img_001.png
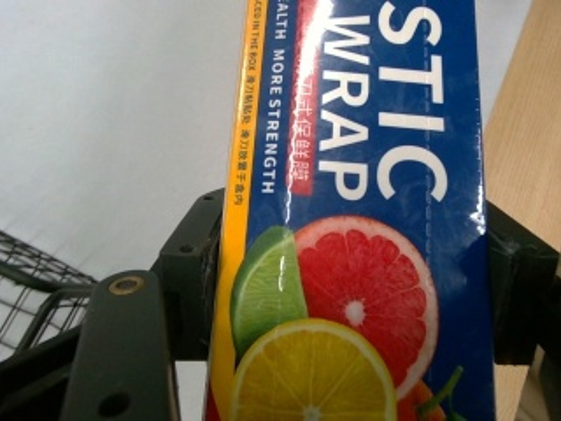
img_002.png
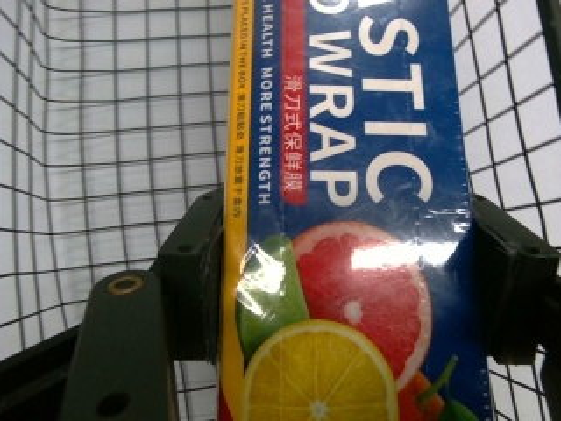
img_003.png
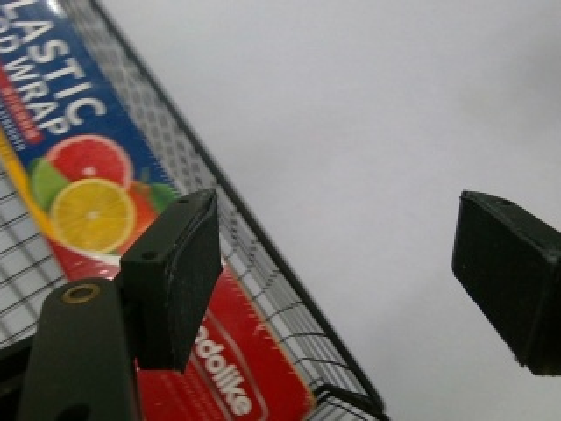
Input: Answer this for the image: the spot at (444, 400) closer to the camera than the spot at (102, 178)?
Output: No
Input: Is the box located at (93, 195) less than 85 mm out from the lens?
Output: No
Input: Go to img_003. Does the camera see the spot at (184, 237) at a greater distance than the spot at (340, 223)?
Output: No
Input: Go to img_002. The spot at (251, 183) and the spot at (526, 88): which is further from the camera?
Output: The spot at (526, 88)
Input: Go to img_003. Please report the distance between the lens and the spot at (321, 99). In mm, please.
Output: Roughly 255 mm
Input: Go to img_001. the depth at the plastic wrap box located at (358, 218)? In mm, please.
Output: Roughly 77 mm
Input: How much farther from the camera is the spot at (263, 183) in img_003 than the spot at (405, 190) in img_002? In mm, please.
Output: 150 mm
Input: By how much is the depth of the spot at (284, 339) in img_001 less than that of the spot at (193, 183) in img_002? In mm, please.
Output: 92 mm
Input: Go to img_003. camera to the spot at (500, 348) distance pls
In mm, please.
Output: Roughly 217 mm
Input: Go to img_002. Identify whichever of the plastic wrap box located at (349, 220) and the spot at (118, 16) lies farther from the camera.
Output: The spot at (118, 16)
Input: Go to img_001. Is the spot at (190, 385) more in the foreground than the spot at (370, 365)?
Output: No
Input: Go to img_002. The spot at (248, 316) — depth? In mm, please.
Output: Roughly 77 mm
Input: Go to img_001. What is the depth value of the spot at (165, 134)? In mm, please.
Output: Roughly 202 mm
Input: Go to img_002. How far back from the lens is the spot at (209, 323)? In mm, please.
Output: Roughly 79 mm
